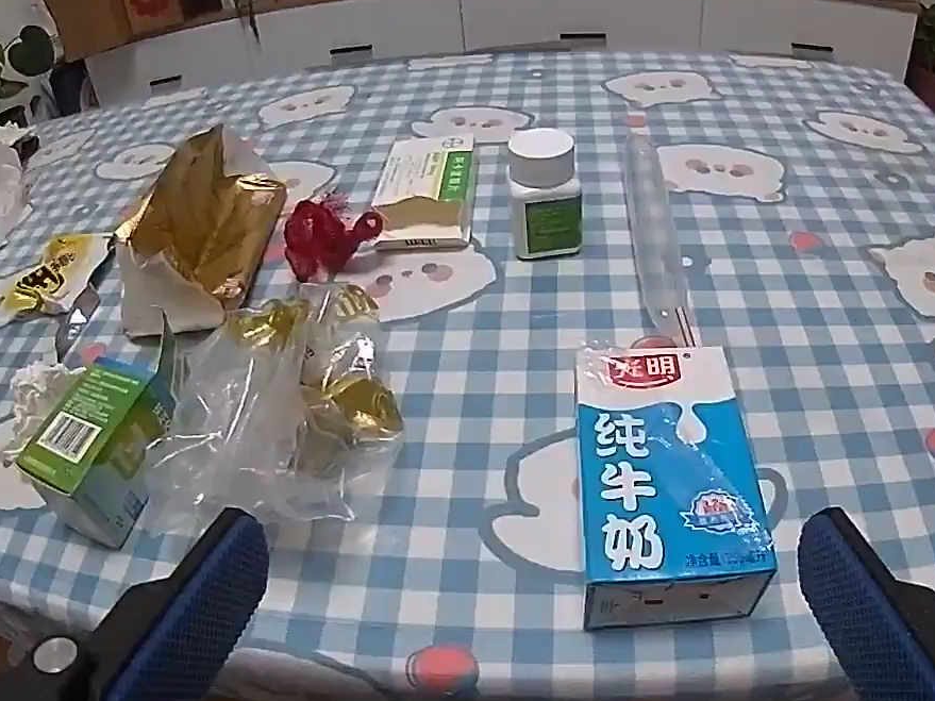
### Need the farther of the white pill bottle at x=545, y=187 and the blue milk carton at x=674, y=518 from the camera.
the white pill bottle

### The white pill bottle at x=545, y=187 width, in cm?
4.0 cm

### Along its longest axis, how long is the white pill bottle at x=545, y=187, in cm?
7.4 cm

